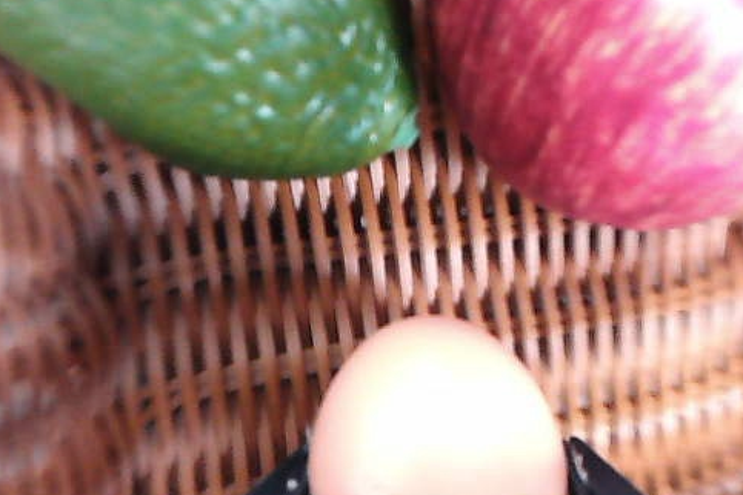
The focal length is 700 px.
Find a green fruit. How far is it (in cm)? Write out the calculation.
Position in the image: (245, 51)
Edge pixels: (2, 52), (408, 52)
Span in pixels = 408 - 2 = 406 px
Actual span ≈ 5.3 cm
Distance = focal length · actual span / span in pixels = 700 · 5.3 / 406 = 9.1 cm
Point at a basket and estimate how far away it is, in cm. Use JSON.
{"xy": [148, 320], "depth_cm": 13.4}
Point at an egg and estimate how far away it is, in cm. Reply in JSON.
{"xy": [439, 480], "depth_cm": 9.9}
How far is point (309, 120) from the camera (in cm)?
10.0
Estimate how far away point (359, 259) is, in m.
0.141
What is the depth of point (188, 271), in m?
0.135
